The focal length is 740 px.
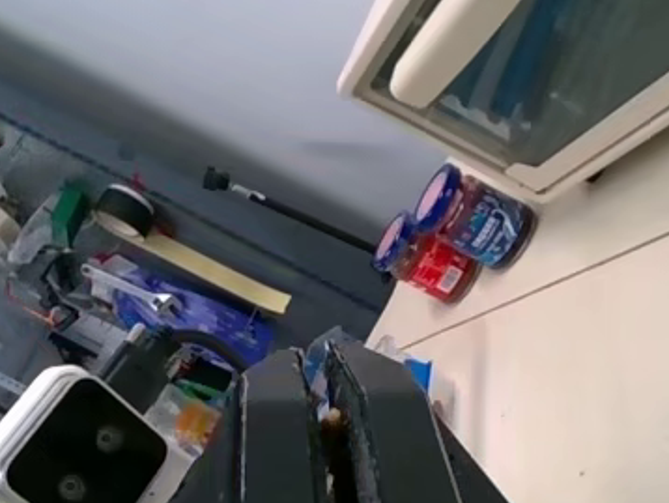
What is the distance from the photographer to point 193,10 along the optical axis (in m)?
1.060

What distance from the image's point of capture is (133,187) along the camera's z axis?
1351 mm

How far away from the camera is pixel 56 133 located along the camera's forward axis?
1.309 m

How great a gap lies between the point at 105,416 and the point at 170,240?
4.183 ft

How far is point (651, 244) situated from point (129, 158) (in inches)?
42.29

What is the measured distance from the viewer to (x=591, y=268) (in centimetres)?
48.2

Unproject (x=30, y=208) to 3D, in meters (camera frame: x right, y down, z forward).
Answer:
(-0.660, -0.095, 1.564)

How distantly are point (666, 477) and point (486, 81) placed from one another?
0.258 meters

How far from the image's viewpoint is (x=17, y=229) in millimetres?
1605

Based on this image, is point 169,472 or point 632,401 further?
point 632,401

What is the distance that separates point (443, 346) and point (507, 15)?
340 millimetres

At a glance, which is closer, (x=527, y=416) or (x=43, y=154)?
(x=527, y=416)

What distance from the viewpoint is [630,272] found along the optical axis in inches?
17.17

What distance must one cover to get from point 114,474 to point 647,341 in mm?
284

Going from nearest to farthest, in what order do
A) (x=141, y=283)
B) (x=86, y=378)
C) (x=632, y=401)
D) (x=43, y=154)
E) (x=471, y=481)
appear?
(x=471, y=481) < (x=86, y=378) < (x=632, y=401) < (x=43, y=154) < (x=141, y=283)

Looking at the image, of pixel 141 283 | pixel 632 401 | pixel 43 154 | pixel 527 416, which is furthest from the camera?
pixel 141 283

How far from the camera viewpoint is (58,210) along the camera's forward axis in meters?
1.441

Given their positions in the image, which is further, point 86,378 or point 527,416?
point 527,416

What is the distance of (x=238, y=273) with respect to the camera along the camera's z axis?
1.491 meters

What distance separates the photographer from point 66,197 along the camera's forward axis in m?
1.425

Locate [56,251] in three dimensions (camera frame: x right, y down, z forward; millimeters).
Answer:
(-640, -2, 1660)

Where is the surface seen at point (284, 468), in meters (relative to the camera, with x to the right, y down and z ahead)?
(-0.005, 0.020, 0.067)

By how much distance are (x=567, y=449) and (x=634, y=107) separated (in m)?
0.194
